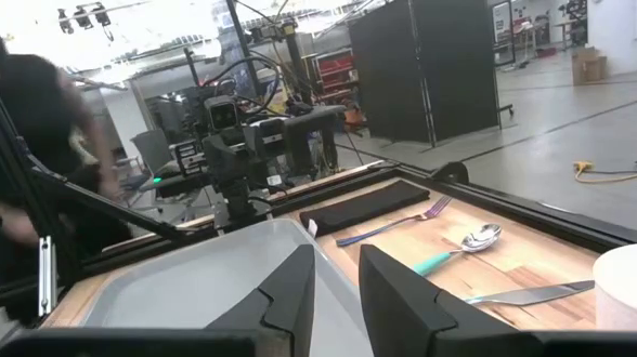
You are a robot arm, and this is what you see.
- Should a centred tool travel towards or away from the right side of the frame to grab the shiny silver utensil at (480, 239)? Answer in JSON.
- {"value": "towards"}
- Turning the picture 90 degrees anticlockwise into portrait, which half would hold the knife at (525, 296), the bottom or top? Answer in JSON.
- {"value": "top"}
